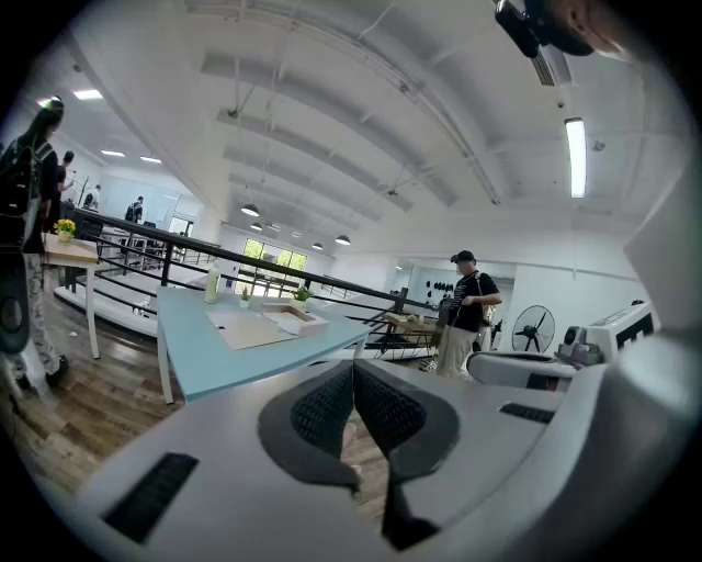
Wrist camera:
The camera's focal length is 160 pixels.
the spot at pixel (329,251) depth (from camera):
715.1 cm
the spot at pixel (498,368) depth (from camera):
10.6 cm
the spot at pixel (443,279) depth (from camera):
547.9 cm
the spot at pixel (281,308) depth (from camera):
94.8 cm
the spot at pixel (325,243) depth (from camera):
710.4 cm
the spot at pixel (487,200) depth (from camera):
294.6 cm
